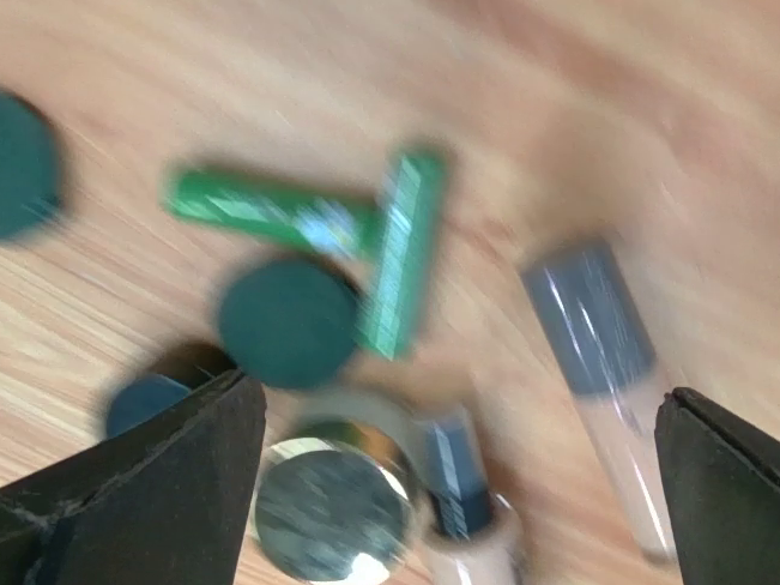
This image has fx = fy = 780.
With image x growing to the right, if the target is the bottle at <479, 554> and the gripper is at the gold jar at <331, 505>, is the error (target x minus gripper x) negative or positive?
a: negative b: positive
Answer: b: positive
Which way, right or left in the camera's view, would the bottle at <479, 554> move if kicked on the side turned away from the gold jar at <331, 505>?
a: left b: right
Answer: a: left
